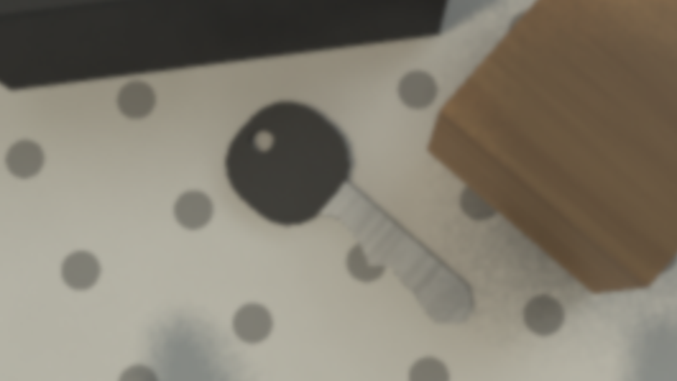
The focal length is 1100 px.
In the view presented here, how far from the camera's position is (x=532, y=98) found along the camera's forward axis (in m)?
0.153

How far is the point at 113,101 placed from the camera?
193mm

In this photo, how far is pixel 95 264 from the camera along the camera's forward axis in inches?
7.48

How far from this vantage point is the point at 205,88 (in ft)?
0.634

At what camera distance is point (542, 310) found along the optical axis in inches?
7.36

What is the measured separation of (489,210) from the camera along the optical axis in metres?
0.189

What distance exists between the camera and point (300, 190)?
0.187m
